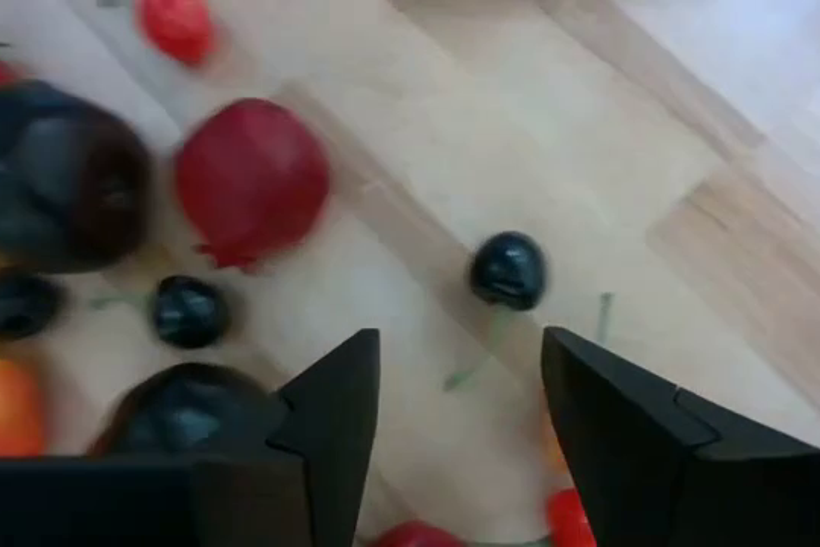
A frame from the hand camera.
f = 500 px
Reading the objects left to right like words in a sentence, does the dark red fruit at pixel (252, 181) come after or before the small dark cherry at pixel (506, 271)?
before
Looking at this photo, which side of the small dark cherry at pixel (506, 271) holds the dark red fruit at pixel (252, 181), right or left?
left
